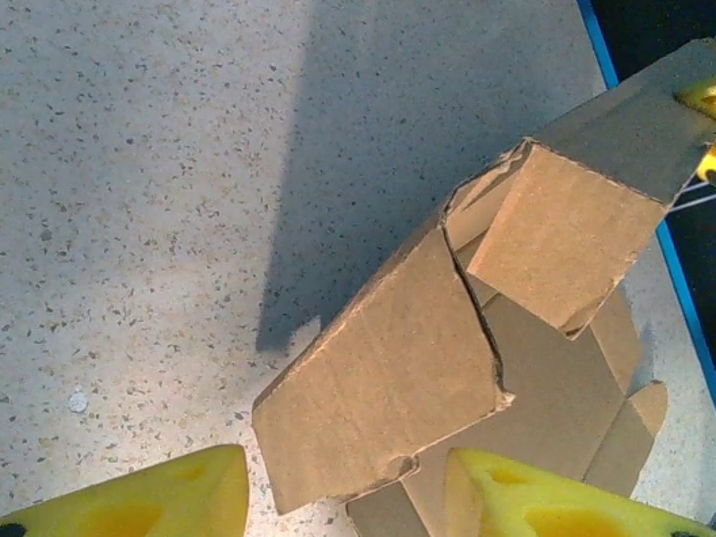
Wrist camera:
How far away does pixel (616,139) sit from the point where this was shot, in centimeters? 18.9 centimeters
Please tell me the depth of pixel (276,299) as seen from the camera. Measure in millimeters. 281 millimeters
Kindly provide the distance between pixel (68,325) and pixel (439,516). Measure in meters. 0.220 meters
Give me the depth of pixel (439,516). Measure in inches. 11.7 inches
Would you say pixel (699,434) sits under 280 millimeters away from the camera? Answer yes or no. no
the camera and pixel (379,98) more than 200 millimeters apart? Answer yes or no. yes
